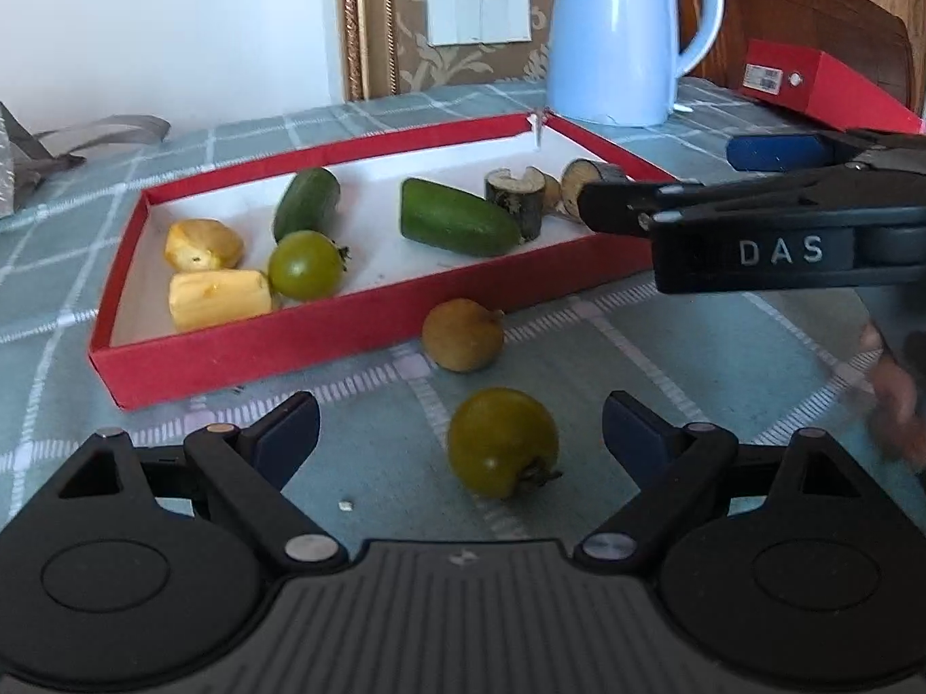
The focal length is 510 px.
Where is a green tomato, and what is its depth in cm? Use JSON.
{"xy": [306, 267], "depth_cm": 22.4}
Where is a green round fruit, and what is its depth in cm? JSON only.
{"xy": [503, 436], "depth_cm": 14.3}
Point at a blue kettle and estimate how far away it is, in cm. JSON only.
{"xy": [616, 68], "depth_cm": 49.9}
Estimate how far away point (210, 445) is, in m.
0.09
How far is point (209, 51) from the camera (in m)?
0.64
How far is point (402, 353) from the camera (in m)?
0.21
